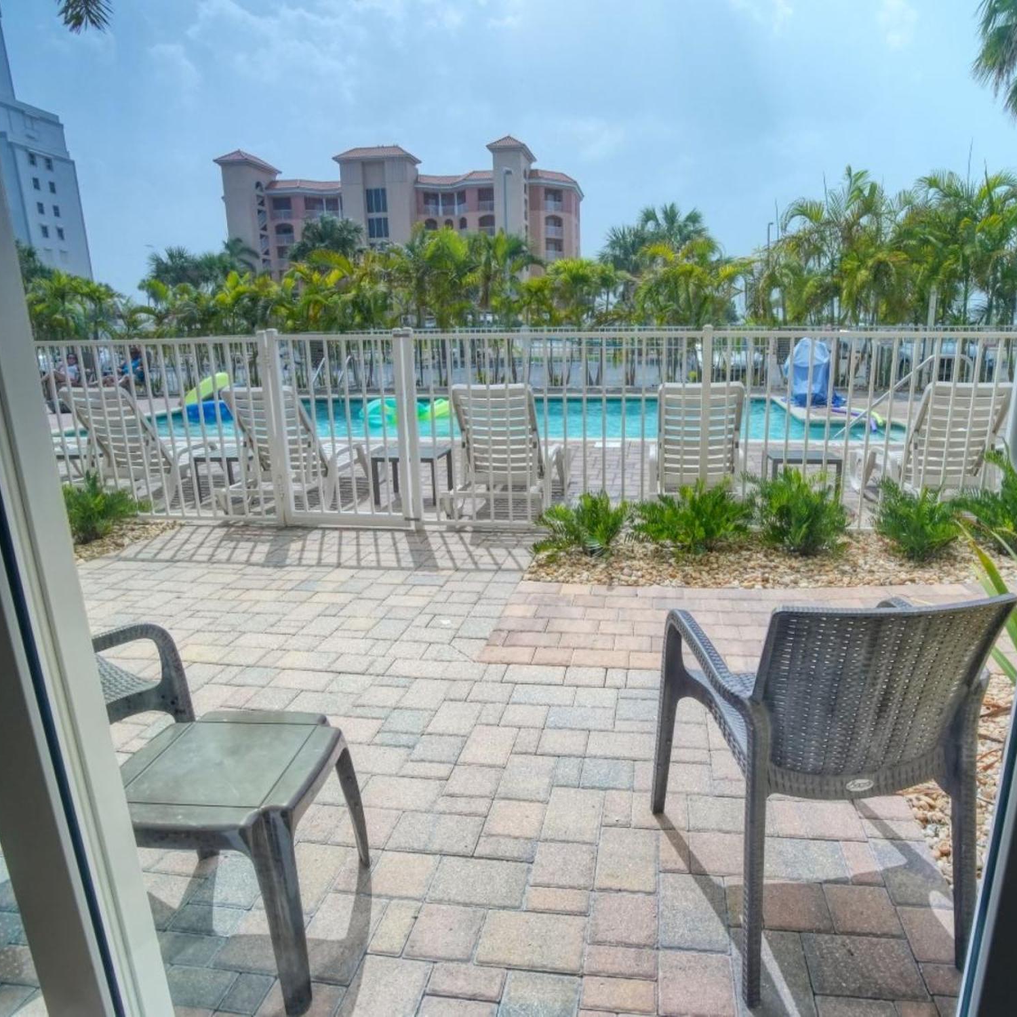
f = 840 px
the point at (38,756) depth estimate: 4 ft
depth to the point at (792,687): 5 ft
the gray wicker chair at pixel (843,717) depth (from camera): 5 ft
